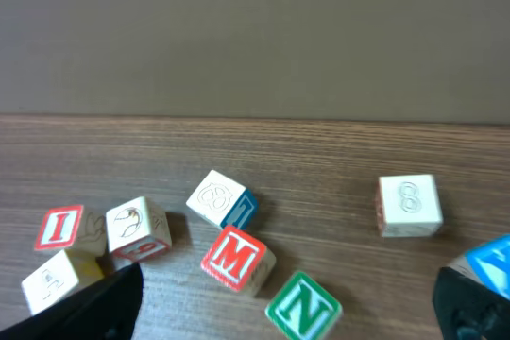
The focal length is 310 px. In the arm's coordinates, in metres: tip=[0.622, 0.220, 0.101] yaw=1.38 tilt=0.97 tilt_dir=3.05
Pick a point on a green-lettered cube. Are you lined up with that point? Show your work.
Green-lettered cube: pixel (304, 310)
Going straight down, the gripper lands at: (307, 308)
Gap right in the image ≈ -0.002 m
Gap up in the image ≈ 0.000 m
Image right, in the arm's axes = (cos(yaw), sin(yaw)) = (cos(1.38), sin(1.38)) = (0.190, 0.982)
Image up, in the arm's axes = (-sin(yaw), cos(yaw)) = (-0.982, 0.190)
Move = gap right * image right + gap up * image up = -0.002 * (0.190, 0.982) + 0.000 * (-0.982, 0.190) = (0.000, -0.002) m
Goal = tip + move = (0.622, 0.220) + (0.000, -0.002) = (0.622, 0.218) m
Length of the move = sqrt(0.000^2 + (-0.002)^2) = 0.002 m
Lined up (within 0.02 m)? 0.002 < 0.02, so yes
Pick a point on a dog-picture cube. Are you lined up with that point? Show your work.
Dog-picture cube: pixel (409, 212)
Going straight down, the gripper lands at: (307, 308)
Gap right in the image ≈ 0.059 m
Gap up in the image ≈ 0.049 m
Image right, in the arm's axes = (cos(yaw), sin(yaw)) = (cos(1.38), sin(1.38)) = (0.190, 0.982)
Image up, in the arm's axes = (-sin(yaw), cos(yaw)) = (-0.982, 0.190)
Move = gap right * image right + gap up * image up = 0.059 * (0.190, 0.982) + 0.049 * (-0.982, 0.190) = (-0.037, 0.067) m
Goal = tip + move = (0.622, 0.220) + (-0.037, 0.067) = (0.585, 0.287) m
Length of the move = sqrt((-0.037)^2 + 0.067^2) = 0.077 m
Lined up (within 0.02 m)? 0.077 >= 0.02, so no
